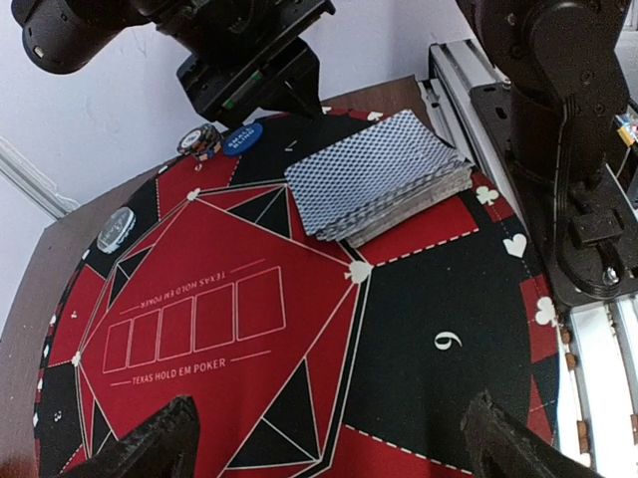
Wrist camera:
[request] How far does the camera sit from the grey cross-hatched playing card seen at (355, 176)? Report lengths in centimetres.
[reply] 20.9cm, roughly.
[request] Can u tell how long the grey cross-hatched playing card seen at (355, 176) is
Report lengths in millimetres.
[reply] around 101mm
